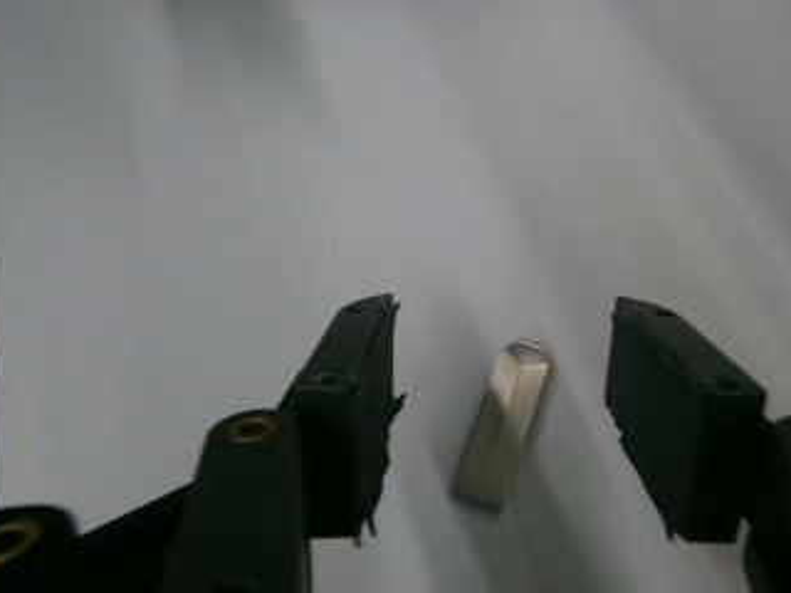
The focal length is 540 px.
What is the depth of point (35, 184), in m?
0.164
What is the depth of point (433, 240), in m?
0.145
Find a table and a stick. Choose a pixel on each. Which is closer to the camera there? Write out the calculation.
Table: at (236, 186), depth ≈ 15.8 cm
Stick: at (503, 428), depth ≈ 12.2 cm
Compare the depths: 12.2 < 15.8
Closer: stick
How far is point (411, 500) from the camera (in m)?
0.120
